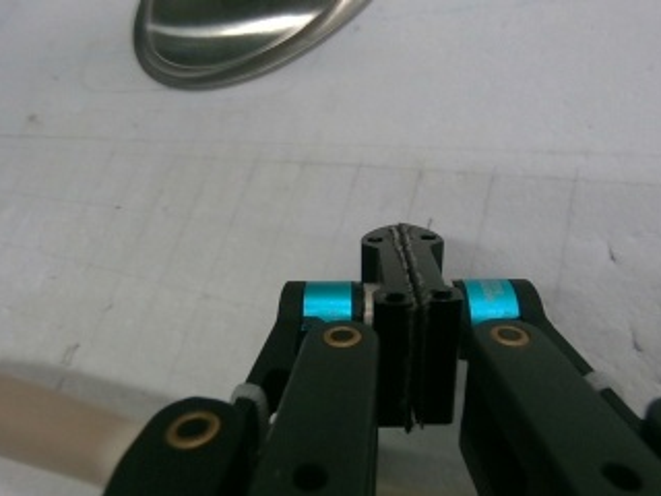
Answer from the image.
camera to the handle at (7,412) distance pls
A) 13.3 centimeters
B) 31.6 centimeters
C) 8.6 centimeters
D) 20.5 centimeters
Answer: A)
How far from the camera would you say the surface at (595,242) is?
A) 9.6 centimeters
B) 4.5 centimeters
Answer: A)
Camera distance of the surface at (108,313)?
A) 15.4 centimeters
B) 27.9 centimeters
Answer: A)
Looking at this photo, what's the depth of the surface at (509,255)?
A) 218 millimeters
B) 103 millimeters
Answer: B)
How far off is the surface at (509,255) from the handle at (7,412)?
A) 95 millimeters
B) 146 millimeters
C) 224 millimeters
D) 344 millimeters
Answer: B)
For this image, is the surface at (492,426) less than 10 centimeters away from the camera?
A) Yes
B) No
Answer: A)
